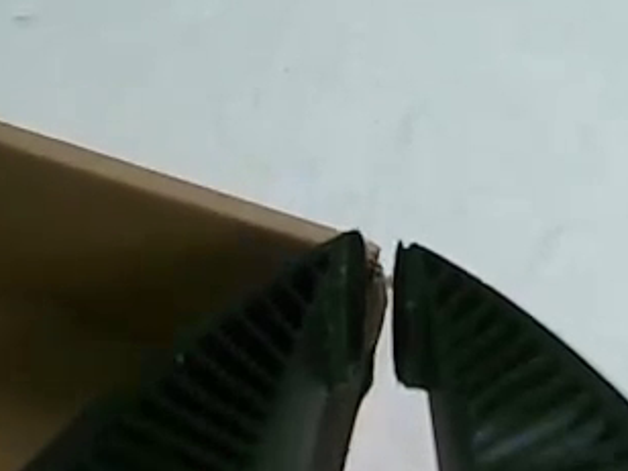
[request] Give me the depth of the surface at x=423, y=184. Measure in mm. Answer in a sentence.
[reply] I'd estimate 217 mm.
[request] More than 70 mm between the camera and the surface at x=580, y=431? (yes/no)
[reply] Yes.
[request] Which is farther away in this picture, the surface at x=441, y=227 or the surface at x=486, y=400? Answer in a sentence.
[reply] The surface at x=441, y=227 lies farther out.
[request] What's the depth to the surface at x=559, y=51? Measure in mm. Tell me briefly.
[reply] Maybe 246 mm.
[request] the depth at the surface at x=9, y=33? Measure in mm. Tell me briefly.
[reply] Close to 222 mm.
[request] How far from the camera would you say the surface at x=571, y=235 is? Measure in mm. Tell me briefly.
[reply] Around 215 mm.
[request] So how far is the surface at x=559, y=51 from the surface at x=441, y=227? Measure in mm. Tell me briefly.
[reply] About 71 mm, straight-line.
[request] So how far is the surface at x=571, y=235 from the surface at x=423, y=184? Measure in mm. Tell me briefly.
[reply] About 38 mm apart.
